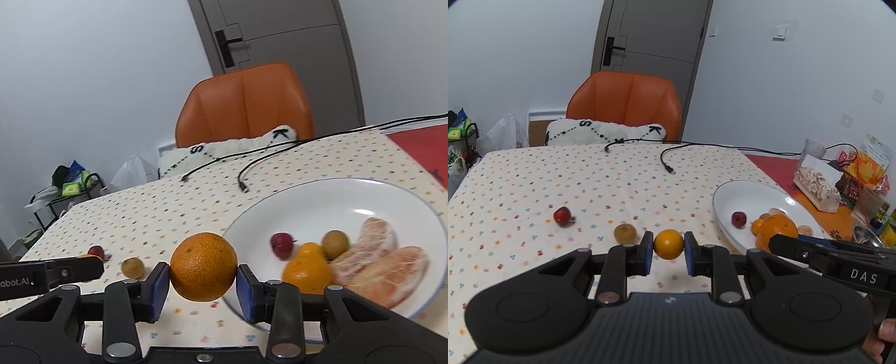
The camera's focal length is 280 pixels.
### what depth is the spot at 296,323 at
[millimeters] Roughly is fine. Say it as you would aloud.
sixty-eight millimetres

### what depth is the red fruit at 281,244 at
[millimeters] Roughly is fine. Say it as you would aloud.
two hundred fifty-nine millimetres

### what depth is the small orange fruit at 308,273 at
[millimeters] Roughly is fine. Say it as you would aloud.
one hundred ninety-six millimetres

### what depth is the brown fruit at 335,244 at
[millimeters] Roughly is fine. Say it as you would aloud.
two hundred thirty-four millimetres

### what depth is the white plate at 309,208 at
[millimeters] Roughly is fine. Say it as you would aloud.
three hundred four millimetres

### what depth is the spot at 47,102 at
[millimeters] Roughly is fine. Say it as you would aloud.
one thousand seven hundred forty-three millimetres

